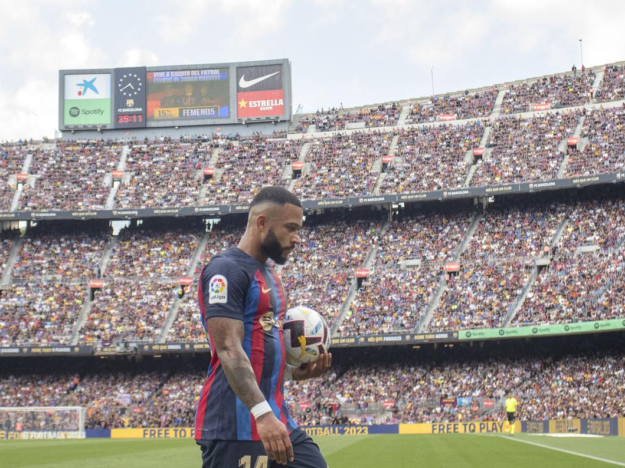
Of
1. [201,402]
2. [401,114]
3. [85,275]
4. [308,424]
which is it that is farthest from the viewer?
[401,114]

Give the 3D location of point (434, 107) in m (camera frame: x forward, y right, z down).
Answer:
(62.20, 9.16, -9.49)

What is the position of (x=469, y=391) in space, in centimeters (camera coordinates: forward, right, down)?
(4378, 828, 830)

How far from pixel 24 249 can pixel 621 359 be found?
37.7 m

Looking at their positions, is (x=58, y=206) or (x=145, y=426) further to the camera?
(x=58, y=206)

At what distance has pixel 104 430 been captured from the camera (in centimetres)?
4391

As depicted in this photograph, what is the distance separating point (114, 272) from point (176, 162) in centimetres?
1056

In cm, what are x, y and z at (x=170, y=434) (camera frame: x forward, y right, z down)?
(4311, -742, 1048)

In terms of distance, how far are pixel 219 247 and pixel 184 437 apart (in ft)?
49.0

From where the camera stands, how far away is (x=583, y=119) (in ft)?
180

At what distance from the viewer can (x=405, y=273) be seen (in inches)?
1960

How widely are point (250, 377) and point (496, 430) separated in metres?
38.9

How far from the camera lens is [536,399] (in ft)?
137

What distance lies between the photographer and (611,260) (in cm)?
4512

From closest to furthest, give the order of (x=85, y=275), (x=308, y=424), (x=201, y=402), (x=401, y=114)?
(x=201, y=402) → (x=308, y=424) → (x=85, y=275) → (x=401, y=114)

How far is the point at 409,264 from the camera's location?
5066 cm

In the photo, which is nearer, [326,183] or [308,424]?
[308,424]

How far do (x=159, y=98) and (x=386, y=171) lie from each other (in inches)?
804

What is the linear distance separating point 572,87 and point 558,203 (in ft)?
39.9

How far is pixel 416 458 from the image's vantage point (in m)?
18.6

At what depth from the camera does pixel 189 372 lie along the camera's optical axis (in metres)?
48.3

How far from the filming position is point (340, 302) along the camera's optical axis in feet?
161

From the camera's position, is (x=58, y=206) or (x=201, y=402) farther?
(x=58, y=206)
